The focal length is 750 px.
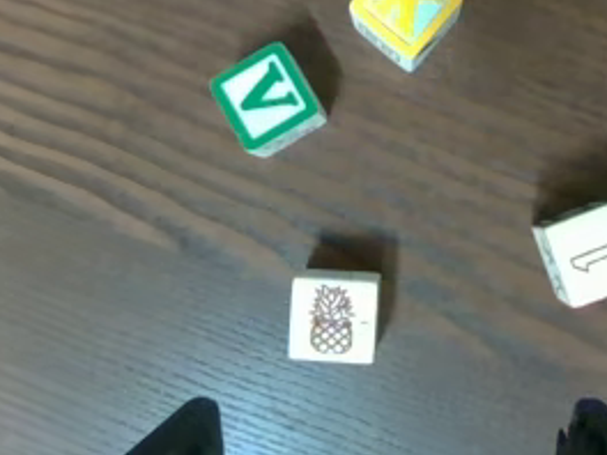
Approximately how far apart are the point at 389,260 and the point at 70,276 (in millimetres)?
127

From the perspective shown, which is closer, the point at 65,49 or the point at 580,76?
the point at 580,76

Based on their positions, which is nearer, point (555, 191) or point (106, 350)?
point (555, 191)

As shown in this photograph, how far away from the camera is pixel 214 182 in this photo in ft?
0.99

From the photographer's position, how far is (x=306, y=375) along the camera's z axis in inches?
11.77

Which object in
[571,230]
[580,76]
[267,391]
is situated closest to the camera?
[571,230]

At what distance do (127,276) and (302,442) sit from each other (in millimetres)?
95

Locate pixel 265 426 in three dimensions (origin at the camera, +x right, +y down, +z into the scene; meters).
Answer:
(-0.014, 0.078, 0.302)

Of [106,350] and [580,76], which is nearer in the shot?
[580,76]

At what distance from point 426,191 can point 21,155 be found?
0.533 ft

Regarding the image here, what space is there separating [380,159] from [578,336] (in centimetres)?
10.3

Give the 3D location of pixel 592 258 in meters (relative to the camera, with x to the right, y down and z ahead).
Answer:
(0.101, 0.011, 0.253)

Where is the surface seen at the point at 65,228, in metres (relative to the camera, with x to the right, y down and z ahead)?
(-0.094, 0.000, 0.310)

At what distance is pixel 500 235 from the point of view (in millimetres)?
287

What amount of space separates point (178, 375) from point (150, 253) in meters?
0.05

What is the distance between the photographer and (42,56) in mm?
309

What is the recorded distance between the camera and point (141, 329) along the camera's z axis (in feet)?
1.01

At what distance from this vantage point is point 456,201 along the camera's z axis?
0.29 meters

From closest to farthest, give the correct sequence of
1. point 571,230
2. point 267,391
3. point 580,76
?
point 571,230, point 580,76, point 267,391

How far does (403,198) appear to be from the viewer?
0.29 metres

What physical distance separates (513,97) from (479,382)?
4.42 inches

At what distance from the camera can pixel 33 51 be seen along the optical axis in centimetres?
31.0

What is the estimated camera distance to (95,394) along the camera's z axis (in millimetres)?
311
